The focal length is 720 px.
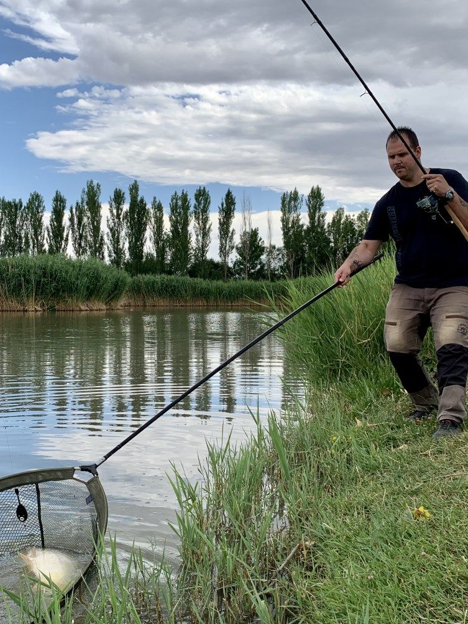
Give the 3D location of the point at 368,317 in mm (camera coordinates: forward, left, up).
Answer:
(7306, -1348, -60)

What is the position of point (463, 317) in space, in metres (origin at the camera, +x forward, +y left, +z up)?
(5.12, -1.60, -0.04)

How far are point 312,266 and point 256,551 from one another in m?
5.96

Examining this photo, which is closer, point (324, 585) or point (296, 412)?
point (324, 585)

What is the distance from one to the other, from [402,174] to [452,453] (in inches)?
81.1

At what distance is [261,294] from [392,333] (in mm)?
34682

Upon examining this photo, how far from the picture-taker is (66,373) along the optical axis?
11.7 m

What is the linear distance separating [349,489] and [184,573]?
123 cm

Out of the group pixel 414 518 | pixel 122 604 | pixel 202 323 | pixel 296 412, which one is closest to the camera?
pixel 122 604

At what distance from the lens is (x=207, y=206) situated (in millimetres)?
54512

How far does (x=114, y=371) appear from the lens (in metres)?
12.0

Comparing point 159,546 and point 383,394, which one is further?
point 383,394

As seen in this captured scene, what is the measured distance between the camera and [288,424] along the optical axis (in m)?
5.98

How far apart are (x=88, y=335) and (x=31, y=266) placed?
1385cm

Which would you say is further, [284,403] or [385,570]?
[284,403]

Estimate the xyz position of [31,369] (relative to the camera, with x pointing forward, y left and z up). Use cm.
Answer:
(1217, 344, -98)

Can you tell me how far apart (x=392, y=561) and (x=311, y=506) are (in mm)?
1233

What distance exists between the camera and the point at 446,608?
2.54 metres

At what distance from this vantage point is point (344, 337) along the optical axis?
749 cm

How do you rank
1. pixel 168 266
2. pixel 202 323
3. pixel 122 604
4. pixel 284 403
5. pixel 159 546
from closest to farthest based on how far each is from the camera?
pixel 122 604 → pixel 159 546 → pixel 284 403 → pixel 202 323 → pixel 168 266

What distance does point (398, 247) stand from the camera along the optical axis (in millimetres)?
5740

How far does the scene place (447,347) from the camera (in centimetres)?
509

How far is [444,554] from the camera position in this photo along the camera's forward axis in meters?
2.95
